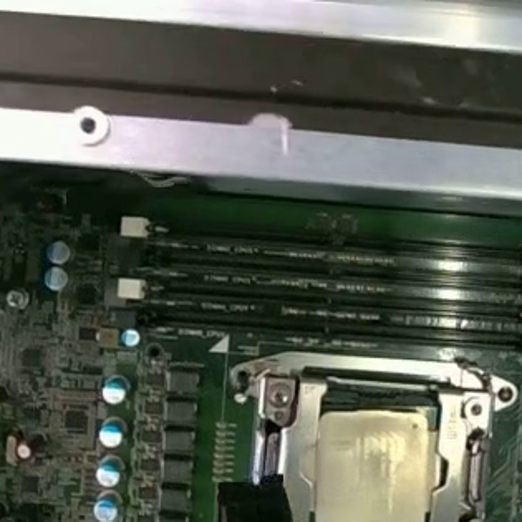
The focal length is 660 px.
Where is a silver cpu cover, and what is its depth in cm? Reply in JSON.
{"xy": [377, 441], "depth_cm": 22.6}
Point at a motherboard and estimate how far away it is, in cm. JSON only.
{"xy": [499, 396], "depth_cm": 23.5}
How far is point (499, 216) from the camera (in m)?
0.231
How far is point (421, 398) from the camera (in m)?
0.230
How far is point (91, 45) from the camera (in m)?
0.081
